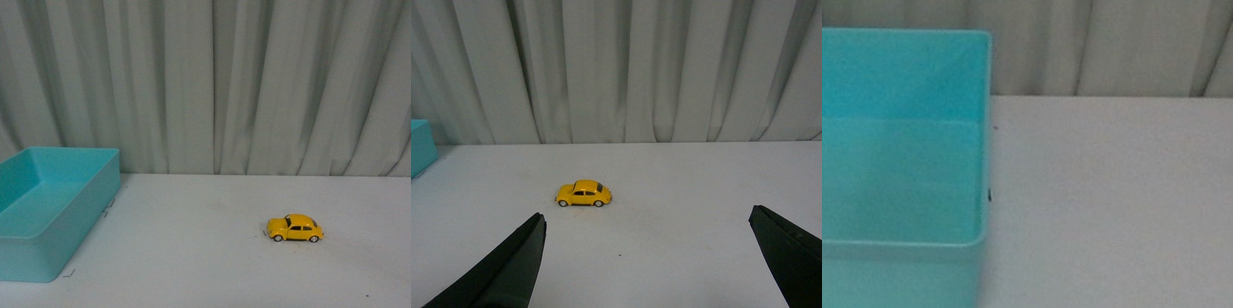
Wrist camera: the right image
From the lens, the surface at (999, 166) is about 592 mm away.
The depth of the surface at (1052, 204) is 548 mm.
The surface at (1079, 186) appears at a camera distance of 574 mm.
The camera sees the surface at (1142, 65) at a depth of 667 mm.
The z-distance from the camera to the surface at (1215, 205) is 567 mm.
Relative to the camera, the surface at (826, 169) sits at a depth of 558 mm.
